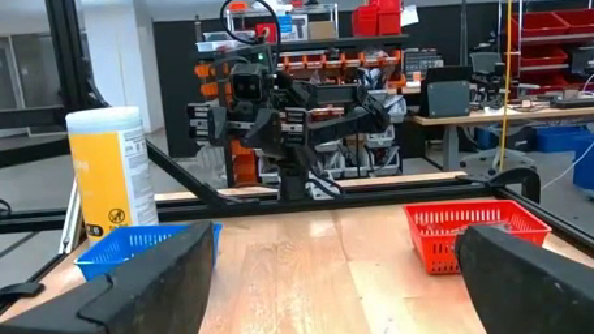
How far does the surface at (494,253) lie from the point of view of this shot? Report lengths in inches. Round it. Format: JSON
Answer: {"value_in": 4}
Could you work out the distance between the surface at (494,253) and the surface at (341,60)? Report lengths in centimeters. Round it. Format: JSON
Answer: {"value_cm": 228}
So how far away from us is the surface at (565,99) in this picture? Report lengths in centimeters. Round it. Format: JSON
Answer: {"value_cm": 253}
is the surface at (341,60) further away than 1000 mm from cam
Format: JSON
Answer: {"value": true}
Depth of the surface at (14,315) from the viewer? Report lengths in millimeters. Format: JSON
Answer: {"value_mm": 473}
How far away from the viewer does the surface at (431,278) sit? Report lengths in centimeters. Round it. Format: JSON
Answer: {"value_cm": 50}
